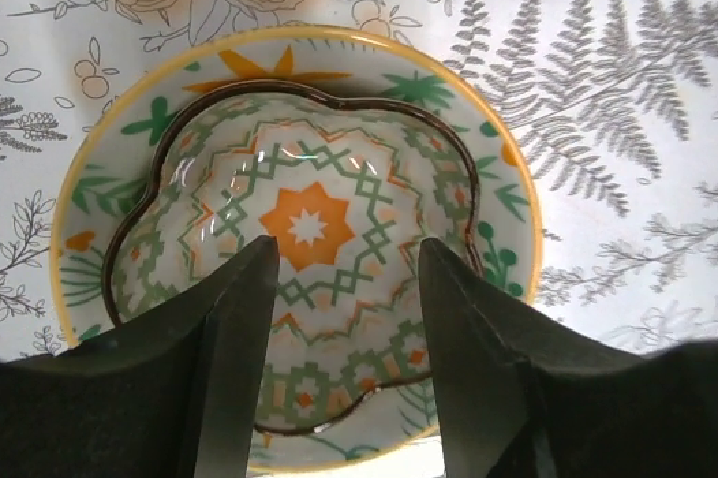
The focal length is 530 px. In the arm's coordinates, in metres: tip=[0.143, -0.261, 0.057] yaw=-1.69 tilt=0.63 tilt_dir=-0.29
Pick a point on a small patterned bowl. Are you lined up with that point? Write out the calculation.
Small patterned bowl: at (351, 179)
Going straight down, the gripper lands at: (338, 226)
Gap right in the picture ≈ 0.004 m
Gap up in the picture ≈ 0.016 m
Picture right, in the arm's axes = (cos(yaw), sin(yaw)) = (cos(-1.69), sin(-1.69)) = (-0.119, -0.993)
Picture up, in the arm's axes = (-sin(yaw), cos(yaw)) = (0.993, -0.119)
Move = gap right × picture right + gap up × picture up = 0.004 × (-0.119, -0.993) + 0.016 × (0.993, -0.119) = (0.015, -0.006) m
New position = tip + move = (0.143, -0.261) + (0.015, -0.006) = (0.158, -0.267) m
Distance to move = √(0.015² + (-0.006)²) = 0.016 m
Lined up (within 0.02 m)? 0.016 < 0.02, so yes
